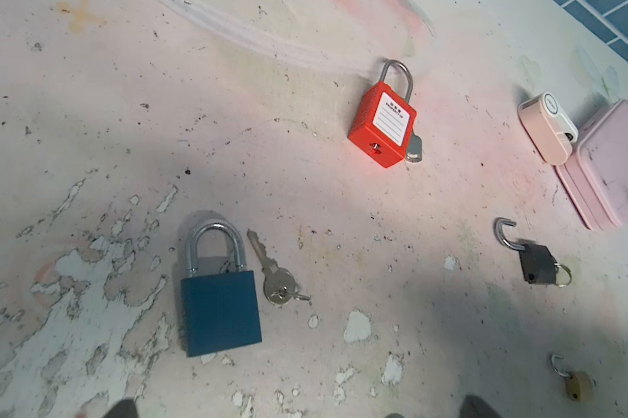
1. After rotating the image 180 degrees, is the shut blue padlock at pixel [220, 310] on the right or left of the small open brass padlock at pixel [574, 382]?
Right.
2. Moving a pointer leftward across the image, is the small open brass padlock at pixel [574, 382] reached after the loose key at pixel [273, 276]?
No.
3. To make 'the small open brass padlock at pixel [574, 382] is ___ the camera than the shut blue padlock at pixel [220, 310]' false, which would you put in the blank, closer to or farther from?
Closer to.
4. If y coordinates were measured upward from the bottom edge of the photo, which of the loose key at pixel [273, 276] or the small open brass padlock at pixel [574, 382] would have the larger y?
The loose key.
5. If you index the photo as a matrix with rows counted from the top, does the small open brass padlock at pixel [574, 382] sit in a later row than the shut blue padlock at pixel [220, 310]?
Yes.
